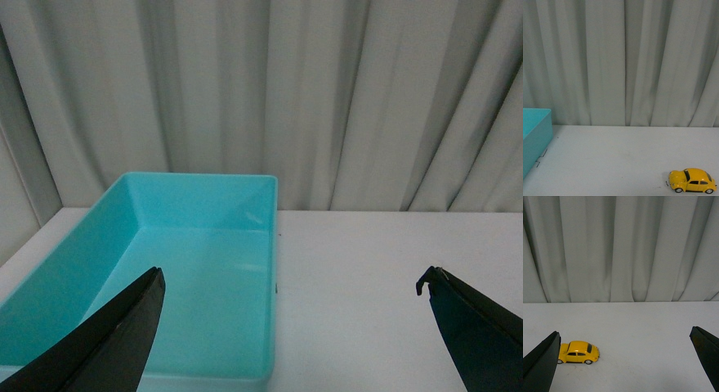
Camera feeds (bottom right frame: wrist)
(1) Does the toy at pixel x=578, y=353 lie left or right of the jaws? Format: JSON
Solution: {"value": "left"}
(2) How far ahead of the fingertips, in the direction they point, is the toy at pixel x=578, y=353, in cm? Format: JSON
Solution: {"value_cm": 17.3}
